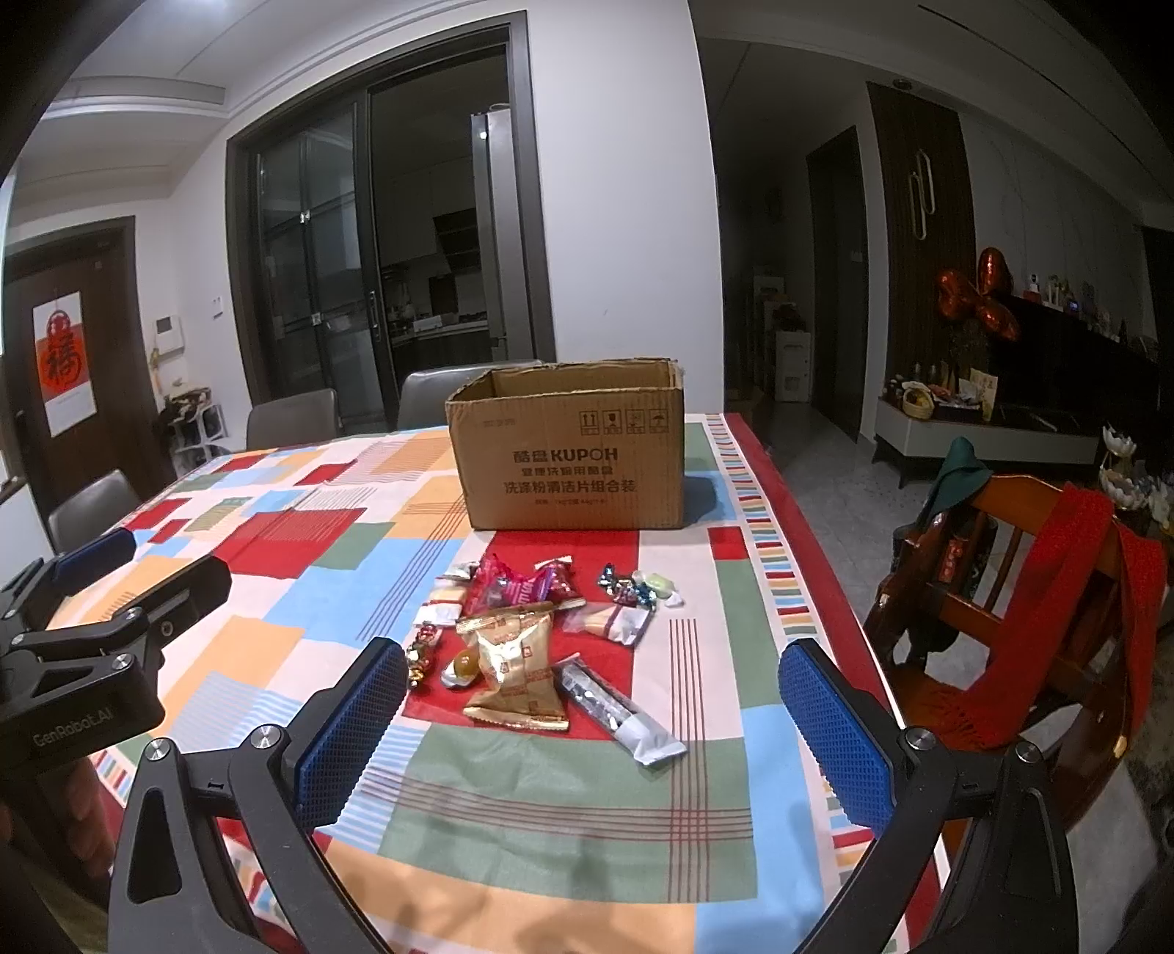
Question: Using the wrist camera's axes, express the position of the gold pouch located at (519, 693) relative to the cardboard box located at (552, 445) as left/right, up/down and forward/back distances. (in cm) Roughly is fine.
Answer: 1 centimetre to the left, 17 centimetres down, 17 centimetres back

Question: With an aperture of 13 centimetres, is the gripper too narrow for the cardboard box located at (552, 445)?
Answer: yes

